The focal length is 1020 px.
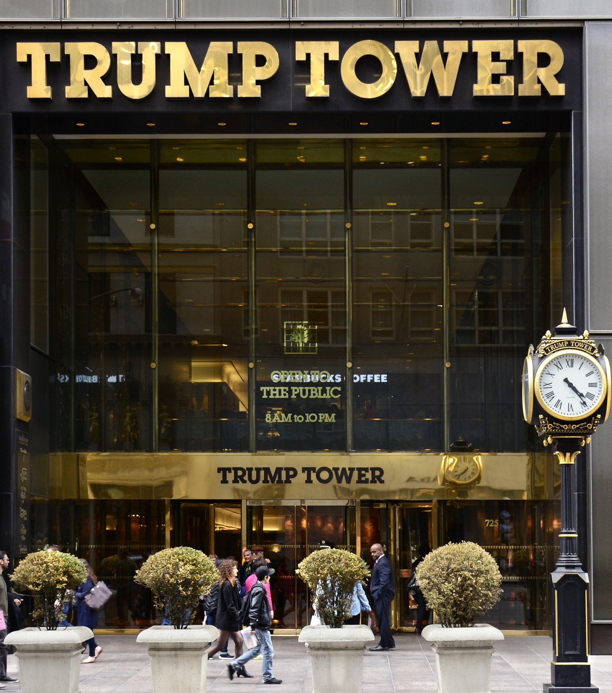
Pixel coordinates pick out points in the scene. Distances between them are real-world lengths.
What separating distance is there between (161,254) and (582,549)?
9739 millimetres

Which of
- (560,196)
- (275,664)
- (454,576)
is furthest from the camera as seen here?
(560,196)

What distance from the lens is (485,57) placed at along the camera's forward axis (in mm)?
17925

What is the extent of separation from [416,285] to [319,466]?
162 inches

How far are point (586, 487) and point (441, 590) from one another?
18.4 feet

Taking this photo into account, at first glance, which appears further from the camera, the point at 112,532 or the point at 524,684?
the point at 112,532

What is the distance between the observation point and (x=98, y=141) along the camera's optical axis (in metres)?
20.4

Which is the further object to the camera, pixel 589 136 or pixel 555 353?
pixel 589 136

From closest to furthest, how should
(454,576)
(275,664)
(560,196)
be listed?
(454,576), (275,664), (560,196)

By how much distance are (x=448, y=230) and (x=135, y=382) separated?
6.96m

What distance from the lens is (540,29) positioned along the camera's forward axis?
1796cm

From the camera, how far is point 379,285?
20.5 m

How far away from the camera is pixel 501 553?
1994 centimetres

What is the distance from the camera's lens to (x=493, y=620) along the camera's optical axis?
64.7ft

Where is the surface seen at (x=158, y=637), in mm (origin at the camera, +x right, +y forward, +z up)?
(-1808, 12542, -3568)

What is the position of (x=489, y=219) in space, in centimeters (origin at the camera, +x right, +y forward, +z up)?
(368, 2055, 255)

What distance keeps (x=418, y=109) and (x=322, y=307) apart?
14.7ft

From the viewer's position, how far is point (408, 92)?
18101mm

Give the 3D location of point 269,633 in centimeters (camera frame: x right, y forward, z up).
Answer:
(-52, 1454, -406)

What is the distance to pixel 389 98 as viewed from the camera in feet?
59.4

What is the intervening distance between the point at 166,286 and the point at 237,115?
13.3ft

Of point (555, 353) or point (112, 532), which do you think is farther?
point (112, 532)

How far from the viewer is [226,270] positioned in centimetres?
2051
